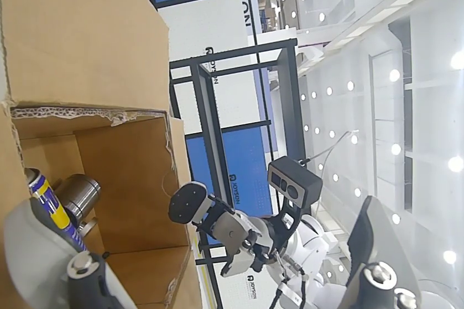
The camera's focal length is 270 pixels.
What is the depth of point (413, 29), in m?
4.330
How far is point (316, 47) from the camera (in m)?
5.753
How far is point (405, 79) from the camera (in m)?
4.643
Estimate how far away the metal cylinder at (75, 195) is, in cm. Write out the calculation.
True size ≈ 5.1 cm
Edge pixels: (60, 184), (92, 207)
Size in the image = √((92 - 60)² + (207 - 184)²) = 39 px
Depth = focal length × true size / size in the image = 270 × 5.1 / 39 = 35.3 cm
